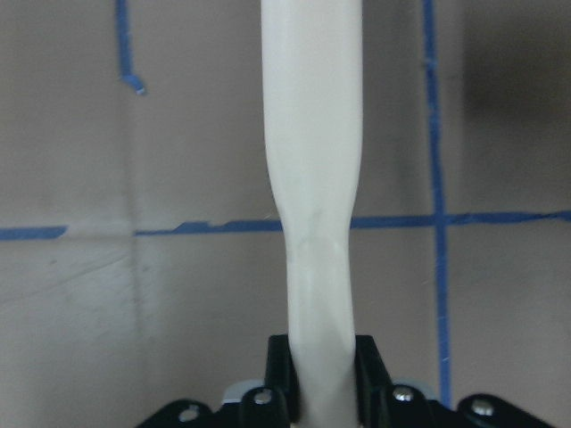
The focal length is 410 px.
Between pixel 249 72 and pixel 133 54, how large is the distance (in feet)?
0.297

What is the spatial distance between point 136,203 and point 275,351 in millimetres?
226

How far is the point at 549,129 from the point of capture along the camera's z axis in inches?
13.55

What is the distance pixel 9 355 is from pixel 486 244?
403 mm

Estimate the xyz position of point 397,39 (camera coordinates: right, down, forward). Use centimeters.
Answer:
(8.8, -14.1, 33.2)

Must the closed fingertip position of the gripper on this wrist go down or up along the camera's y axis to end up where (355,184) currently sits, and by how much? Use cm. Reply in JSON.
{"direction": "up", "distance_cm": 7.0}

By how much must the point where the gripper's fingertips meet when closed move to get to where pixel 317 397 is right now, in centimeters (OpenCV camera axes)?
(-0.2, 0.6, -1.7)

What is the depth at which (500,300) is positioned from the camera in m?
0.353

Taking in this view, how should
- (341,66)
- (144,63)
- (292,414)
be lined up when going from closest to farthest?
(292,414)
(341,66)
(144,63)

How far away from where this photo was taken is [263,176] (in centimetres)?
33.4

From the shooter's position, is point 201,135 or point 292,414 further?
point 201,135

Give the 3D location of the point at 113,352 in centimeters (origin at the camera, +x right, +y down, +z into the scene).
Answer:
(-14.2, 11.2, 33.7)

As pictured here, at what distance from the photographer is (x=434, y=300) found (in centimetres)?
35.0

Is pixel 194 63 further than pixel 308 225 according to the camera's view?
Yes

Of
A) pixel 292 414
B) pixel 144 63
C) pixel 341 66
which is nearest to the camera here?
pixel 292 414

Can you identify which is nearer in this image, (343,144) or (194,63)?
(343,144)

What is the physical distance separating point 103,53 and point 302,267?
0.267 meters

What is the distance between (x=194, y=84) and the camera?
32.5cm

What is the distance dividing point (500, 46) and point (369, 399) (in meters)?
0.322

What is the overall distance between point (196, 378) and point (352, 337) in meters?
0.236

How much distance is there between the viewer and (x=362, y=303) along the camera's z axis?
34.6 centimetres

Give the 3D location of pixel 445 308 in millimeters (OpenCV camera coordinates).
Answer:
(134, 79, 351)

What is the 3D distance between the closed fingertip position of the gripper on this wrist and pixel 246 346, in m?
0.196

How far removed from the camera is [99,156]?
0.326 m

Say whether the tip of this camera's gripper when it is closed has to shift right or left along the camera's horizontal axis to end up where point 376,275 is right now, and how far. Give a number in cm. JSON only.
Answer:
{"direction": "right", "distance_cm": 6.2}

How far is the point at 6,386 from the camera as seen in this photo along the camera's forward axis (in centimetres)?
33.4

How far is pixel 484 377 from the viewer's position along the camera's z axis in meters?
0.357
